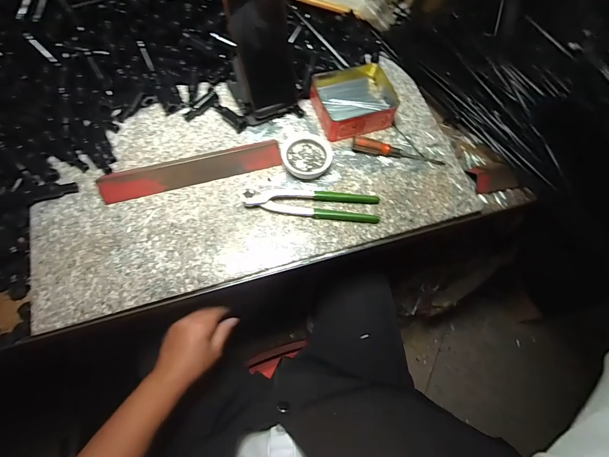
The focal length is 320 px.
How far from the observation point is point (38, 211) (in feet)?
1.494

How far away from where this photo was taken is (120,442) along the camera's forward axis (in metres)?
0.364

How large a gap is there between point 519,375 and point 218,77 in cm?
138.6

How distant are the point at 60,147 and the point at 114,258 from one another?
0.608 ft

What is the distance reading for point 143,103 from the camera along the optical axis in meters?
0.523

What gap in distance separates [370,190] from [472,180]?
186 mm

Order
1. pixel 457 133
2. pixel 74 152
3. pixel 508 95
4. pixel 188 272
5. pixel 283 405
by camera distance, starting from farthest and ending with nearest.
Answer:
pixel 457 133 → pixel 508 95 → pixel 74 152 → pixel 188 272 → pixel 283 405

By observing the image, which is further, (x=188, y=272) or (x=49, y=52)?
(x=49, y=52)

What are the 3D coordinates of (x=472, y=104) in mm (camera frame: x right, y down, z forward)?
(290, -214, 556)

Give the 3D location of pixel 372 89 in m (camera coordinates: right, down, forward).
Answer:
(0.123, -0.251, 0.582)

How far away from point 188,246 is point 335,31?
1.513ft

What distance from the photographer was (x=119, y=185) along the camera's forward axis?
0.464 meters

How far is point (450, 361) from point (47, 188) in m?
1.276

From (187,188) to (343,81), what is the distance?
0.324 meters

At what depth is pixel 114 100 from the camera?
0.510m

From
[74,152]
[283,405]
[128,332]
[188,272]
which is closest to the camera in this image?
[283,405]

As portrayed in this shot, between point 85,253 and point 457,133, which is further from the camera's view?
point 457,133

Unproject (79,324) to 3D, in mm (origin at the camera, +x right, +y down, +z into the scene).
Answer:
(-285, 122, 409)

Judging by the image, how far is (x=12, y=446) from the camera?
3.654 feet

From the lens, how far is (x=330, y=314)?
0.563 meters

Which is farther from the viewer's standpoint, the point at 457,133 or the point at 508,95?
the point at 457,133

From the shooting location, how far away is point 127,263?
0.436 meters

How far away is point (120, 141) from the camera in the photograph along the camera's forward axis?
0.509 m
